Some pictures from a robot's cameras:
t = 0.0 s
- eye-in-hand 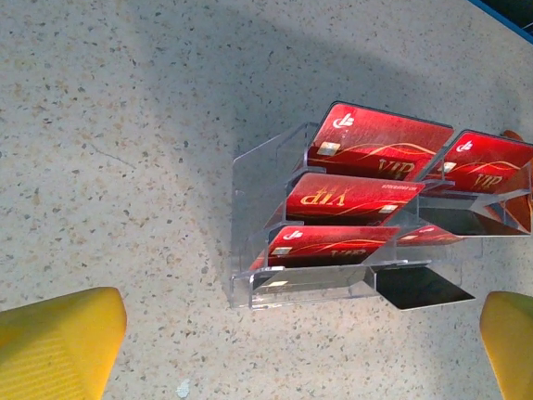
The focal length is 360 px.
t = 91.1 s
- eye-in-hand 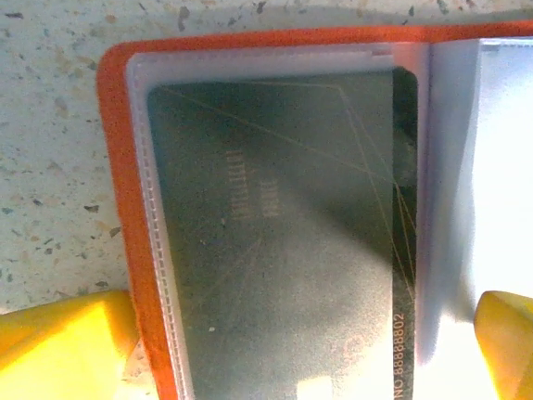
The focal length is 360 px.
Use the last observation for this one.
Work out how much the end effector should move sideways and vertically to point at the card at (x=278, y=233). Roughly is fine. 0 inches to the left, 1 inch up
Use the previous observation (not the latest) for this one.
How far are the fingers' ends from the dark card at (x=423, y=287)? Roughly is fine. 9 inches
